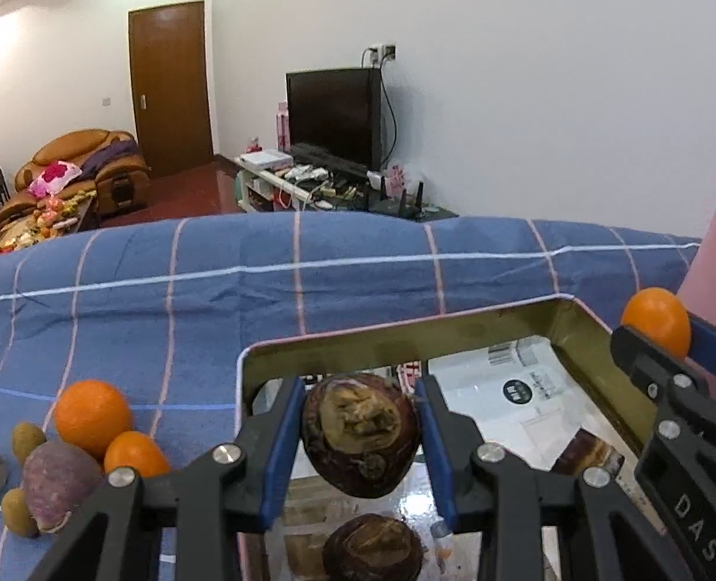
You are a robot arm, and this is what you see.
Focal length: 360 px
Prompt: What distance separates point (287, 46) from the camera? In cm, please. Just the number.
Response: 194.0

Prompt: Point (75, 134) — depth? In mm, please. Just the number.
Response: 2556

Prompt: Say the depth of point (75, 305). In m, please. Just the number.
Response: 0.213

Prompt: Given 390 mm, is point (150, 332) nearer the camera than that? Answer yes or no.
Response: Yes

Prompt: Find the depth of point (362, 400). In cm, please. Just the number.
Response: 10.1

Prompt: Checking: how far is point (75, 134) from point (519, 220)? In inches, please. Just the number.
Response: 160.4

